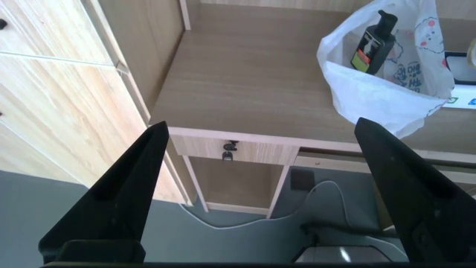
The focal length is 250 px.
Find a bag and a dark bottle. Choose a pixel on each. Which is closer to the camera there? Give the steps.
Bag: at (396, 97), depth ≈ 42.9 cm
Dark bottle: at (377, 41), depth ≈ 51.2 cm
Compare the depths: 42.9 < 51.2
Answer: bag
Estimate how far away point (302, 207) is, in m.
1.126
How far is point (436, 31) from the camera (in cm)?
50.6
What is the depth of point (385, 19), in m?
0.490
